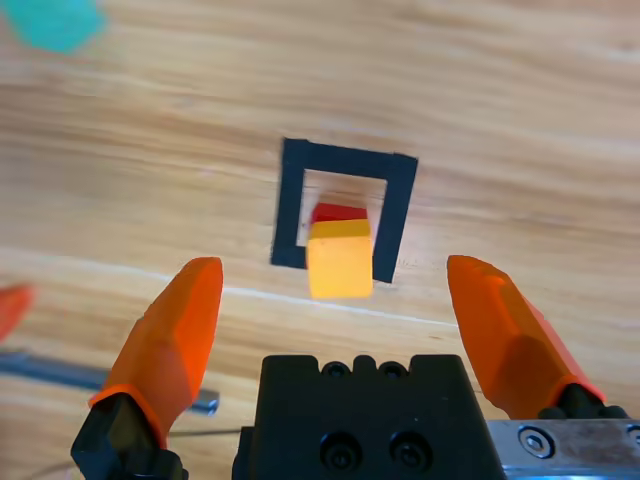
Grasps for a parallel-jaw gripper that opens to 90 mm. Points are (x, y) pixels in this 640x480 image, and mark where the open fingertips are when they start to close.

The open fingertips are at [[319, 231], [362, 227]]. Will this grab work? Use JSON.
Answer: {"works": false, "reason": "too_narrow"}

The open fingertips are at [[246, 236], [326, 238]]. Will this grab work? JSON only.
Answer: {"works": false, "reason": "finger_hits_object"}

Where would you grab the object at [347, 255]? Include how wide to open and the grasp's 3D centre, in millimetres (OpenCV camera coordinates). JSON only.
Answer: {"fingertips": [[298, 252], [387, 250]], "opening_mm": 60, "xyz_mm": [15, 2, 264]}

